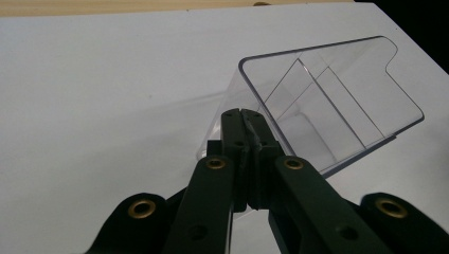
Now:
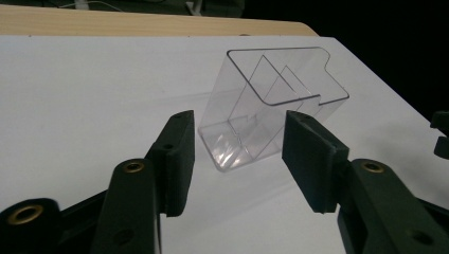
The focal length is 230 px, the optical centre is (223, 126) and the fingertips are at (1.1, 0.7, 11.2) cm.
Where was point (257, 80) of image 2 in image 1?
[280, 95]
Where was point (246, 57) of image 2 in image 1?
[271, 65]
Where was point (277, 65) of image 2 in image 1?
[316, 68]
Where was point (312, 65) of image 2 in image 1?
[367, 61]
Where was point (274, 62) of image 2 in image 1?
[312, 66]
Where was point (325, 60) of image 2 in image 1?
[389, 57]
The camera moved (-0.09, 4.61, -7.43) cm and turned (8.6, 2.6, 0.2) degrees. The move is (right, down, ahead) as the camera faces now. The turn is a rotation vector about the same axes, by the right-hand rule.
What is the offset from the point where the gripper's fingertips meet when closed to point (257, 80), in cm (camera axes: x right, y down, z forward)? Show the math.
In image 1: (280, 95)
Lens distortion: small
Without the rotation = (280, 95) rotated by (-8.6, -2.6, -0.2) degrees = (269, 130)
Shift in y = 130 - 80 = 50 px
Pixels from centre = 130 - 126 = 4 px
Depth = (focal length * move down - pixels from centre * move ahead) / shift = (230 * 4.61 - 4 * (-7.43)) / 50 = (1060.3 - (-29.72)) / 50 = 1090.02 / 50 = 21.8 cm
Right of the camera = (x - centre x) * depth / focal length = (257 - 223) * 21.8 / 230 = 3.2 cm
Down from the camera = (y - centre y) * depth / focal length = (80 - 126) * 21.8 / 230 = -4.4 cm
From the fingertips = (right, down, depth) - fingertips = (3.2, -4.4, 21.8) - (1.1, 0.7, 11.2) = (2.1, -5.1, 10.6) cm
Between the fingers? no
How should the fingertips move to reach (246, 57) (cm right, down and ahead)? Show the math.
In image 1: (271, 65)
Lens distortion: small
Without the rotation = (271, 65) rotated by (-8.6, -2.6, -0.2) degrees = (259, 101)
Shift in y = 101 - 57 = 44 px
Pixels from centre = 101 - 126 = -25 px
Depth = (focal length * move down - pixels from centre * move ahead) / shift = (230 * 4.61 - (-25) * (-7.43)) / 44 = (1060.3 - 185.75) / 44 = 874.55 / 44 = 19.9 cm
Right of the camera = (x - centre x) * depth / focal length = (246 - 223) * 19.9 / 230 = 2.0 cm
Down from the camera = (y - centre y) * depth / focal length = (57 - 126) * 19.9 / 230 = -6.0 cm
From the fingertips = (right, down, depth) - fingertips = (2.0, -6.0, 19.9) - (1.1, 0.7, 11.2) = (0.9, -6.7, 8.7) cm
Between the fingers? no
